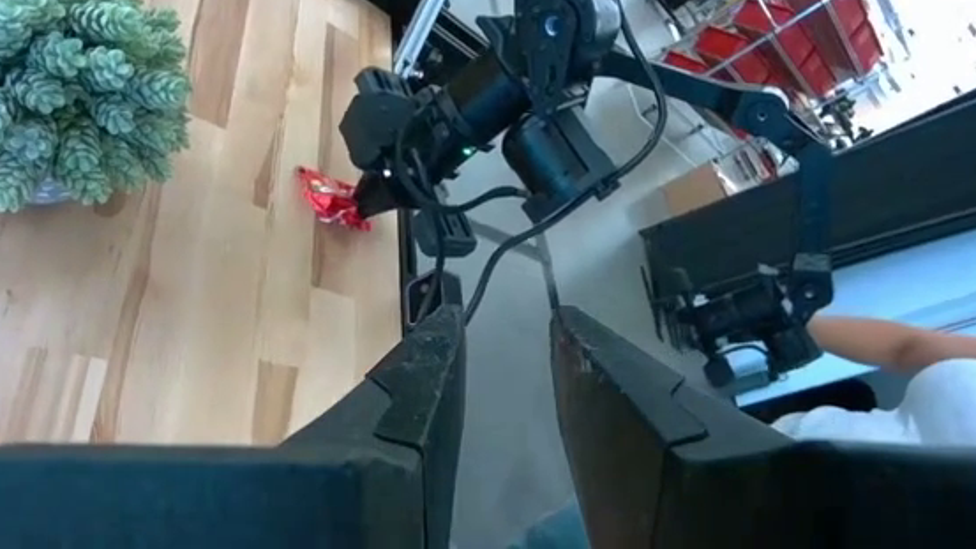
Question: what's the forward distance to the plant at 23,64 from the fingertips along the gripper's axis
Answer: 17.6 cm more.

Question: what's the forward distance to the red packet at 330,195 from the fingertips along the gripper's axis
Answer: 40.3 cm more.

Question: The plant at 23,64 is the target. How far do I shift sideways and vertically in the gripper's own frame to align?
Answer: The sideways and vertical offset from the gripper's axis to the plant at 23,64 is 21.3 cm to the left and 4.1 cm up.

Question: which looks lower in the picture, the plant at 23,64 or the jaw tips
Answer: The jaw tips are lower in the picture.

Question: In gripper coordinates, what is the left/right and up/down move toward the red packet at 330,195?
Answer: Go 12.9 cm to the left and 8.7 cm down.

